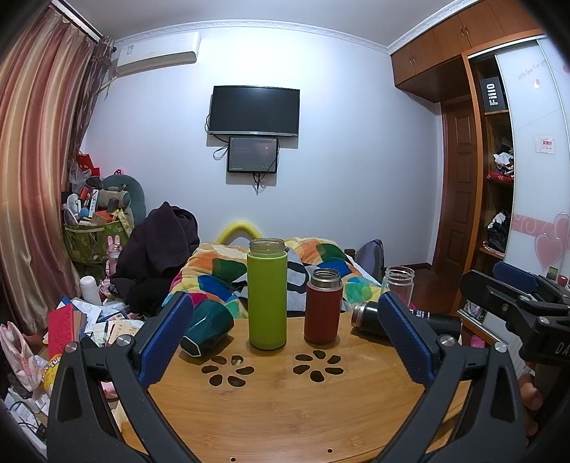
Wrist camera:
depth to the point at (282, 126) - 1.699 m.
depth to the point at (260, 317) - 0.328 m.
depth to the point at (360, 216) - 2.044 m.
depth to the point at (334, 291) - 0.336 m.
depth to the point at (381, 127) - 1.892 m.
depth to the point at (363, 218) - 2.056 m.
